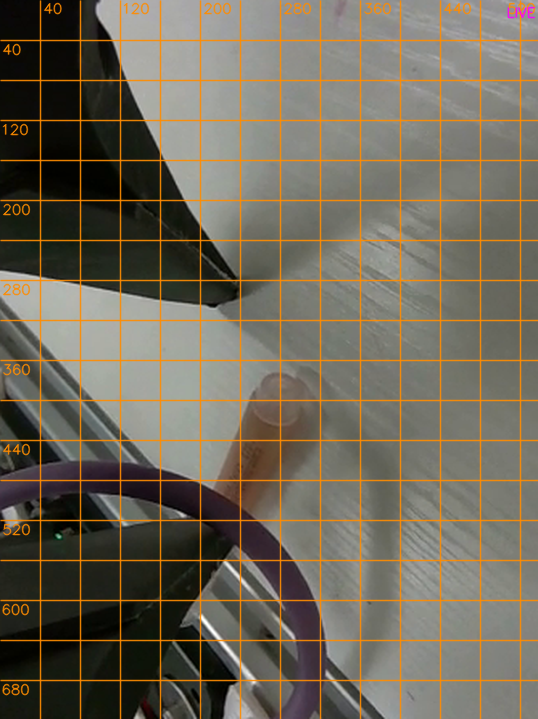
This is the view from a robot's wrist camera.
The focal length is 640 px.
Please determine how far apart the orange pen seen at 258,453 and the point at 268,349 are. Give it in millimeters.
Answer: It comes to 24 millimetres.
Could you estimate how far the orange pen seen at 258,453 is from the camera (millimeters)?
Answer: Roughly 146 millimetres.
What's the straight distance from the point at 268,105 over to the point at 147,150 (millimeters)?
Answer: It comes to 36 millimetres.
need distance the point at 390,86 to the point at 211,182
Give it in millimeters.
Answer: approx 53 millimetres
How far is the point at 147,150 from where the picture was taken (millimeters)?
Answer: I'd estimate 95 millimetres.
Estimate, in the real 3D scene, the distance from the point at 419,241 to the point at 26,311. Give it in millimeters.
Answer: Just about 199 millimetres.
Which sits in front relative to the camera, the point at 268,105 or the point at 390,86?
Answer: The closer one is the point at 390,86.
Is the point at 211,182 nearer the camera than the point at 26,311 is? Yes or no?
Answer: Yes
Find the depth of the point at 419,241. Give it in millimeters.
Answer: Somewhere near 102 millimetres.
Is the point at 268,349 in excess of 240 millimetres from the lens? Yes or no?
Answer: No
